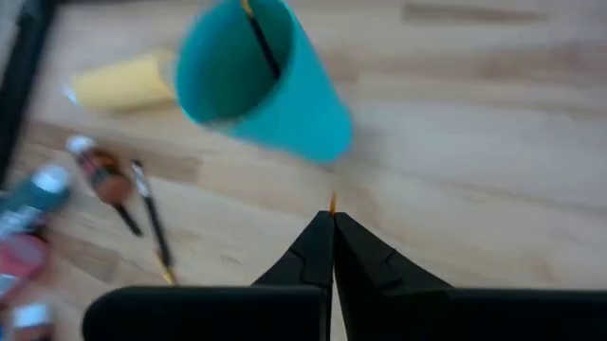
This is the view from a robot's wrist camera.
Leave the rightmost of the two items and take the other. Which one gets taken, the teal cup or the cap at (x=51, y=179)?
The cap.
Exchanging the teal cup with the small brown bottle at (x=98, y=161), does the small brown bottle at (x=98, y=161) travel toward the image's left or right side?
Right.
In the OpenGL convention, where the camera looks down the negative z axis, which object has a z value nearer to zero, the teal cup or the cap at (x=51, y=179)?
The teal cup.
To protect a centred gripper from the cap at (x=51, y=179), on which side should a bumper pad go, right or left?
Left.
Sweeping a ruler's edge bottom-to-top across the picture, which object does it meet first, the cap at (x=51, y=179) or the teal cup?
The cap.
